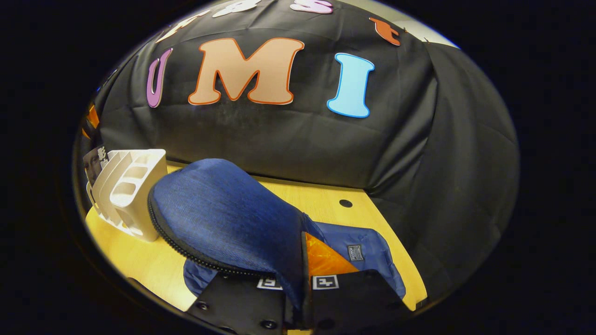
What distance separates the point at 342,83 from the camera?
426 millimetres

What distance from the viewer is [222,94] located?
0.381 m

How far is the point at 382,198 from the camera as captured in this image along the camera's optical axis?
2.228 ft

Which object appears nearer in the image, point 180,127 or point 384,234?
point 384,234

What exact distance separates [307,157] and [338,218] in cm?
26.4

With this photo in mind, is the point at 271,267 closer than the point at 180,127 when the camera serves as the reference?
Yes

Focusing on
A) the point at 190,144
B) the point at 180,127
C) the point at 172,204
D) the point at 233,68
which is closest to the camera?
the point at 172,204

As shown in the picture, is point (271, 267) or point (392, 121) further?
point (392, 121)

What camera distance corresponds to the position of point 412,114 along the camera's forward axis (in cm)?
50.7

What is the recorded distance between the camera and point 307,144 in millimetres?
514

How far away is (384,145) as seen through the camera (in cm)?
55.1

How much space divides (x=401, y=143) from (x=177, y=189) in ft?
2.423

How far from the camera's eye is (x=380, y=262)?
0.200 m

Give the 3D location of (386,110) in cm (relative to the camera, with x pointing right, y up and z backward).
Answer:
(35.5, 28.2, -48.8)

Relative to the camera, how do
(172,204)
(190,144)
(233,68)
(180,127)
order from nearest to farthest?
(172,204)
(233,68)
(180,127)
(190,144)

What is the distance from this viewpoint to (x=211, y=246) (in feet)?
0.229

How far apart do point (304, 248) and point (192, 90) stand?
1.893 ft

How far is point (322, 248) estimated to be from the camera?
0.110 metres

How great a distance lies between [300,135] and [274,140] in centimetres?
9.3

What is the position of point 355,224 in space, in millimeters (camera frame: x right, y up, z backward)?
(158, -168, -377)

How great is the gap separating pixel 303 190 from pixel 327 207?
0.416 ft

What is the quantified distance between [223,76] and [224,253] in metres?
0.512

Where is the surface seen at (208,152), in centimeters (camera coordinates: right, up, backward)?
(-35.4, 8.7, -51.2)
